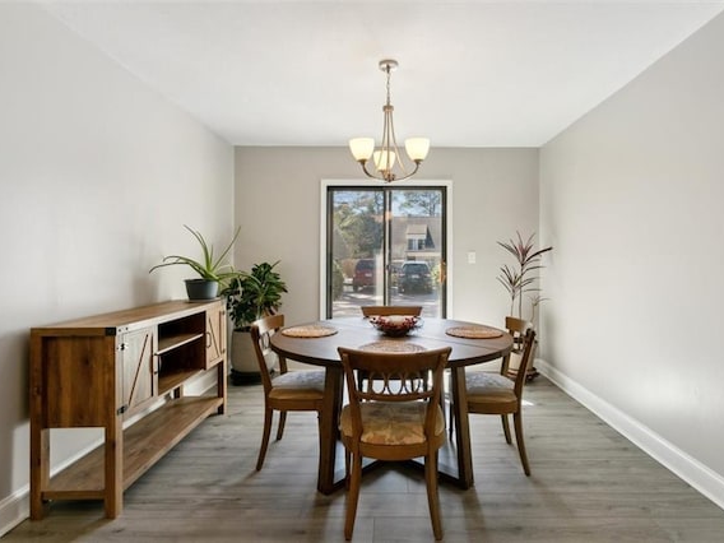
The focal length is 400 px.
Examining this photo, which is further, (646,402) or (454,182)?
(454,182)

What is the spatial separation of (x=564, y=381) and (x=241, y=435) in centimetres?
291

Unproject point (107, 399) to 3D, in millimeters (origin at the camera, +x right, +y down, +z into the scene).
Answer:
(-1172, 590, 1853)

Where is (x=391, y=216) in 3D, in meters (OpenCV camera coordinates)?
(0.34, -0.62, 4.50)

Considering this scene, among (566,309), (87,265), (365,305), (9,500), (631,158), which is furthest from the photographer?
(365,305)

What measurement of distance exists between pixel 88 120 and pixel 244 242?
2.20 meters

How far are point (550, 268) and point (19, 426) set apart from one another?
4255 millimetres

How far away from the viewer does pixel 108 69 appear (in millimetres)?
2495

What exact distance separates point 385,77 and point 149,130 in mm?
1749

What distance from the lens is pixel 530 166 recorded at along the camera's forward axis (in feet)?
14.4

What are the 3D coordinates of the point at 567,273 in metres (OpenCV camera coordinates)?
(1.92, 0.02, 3.74)

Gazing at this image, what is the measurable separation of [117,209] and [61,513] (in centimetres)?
169

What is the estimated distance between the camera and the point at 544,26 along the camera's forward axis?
2.13m

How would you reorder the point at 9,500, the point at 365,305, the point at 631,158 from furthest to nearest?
the point at 365,305 > the point at 631,158 > the point at 9,500

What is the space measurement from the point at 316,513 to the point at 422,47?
2.58 m

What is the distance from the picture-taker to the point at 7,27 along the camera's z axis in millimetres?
1824

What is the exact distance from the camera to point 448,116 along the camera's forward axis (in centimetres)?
346

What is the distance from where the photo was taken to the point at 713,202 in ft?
6.81

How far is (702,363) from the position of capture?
84.5 inches

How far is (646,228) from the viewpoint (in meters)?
2.62

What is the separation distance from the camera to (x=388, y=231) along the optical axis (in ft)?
14.7

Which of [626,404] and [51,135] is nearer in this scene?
[51,135]

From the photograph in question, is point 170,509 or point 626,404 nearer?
point 170,509
